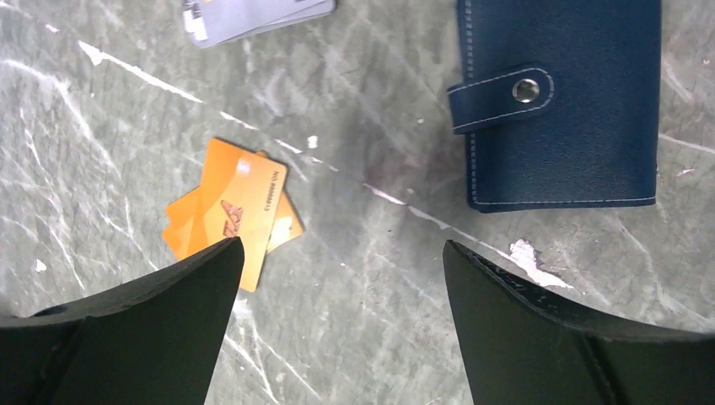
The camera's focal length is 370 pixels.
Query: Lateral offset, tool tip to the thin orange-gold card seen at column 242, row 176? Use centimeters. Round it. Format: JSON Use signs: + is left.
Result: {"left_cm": 6}
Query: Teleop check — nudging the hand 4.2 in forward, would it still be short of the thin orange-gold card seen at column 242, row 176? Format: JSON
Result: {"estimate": false}
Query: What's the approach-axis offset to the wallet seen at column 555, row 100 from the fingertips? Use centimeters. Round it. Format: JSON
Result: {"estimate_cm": 5}
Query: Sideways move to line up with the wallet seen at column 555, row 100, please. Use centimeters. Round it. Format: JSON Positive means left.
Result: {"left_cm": -9}
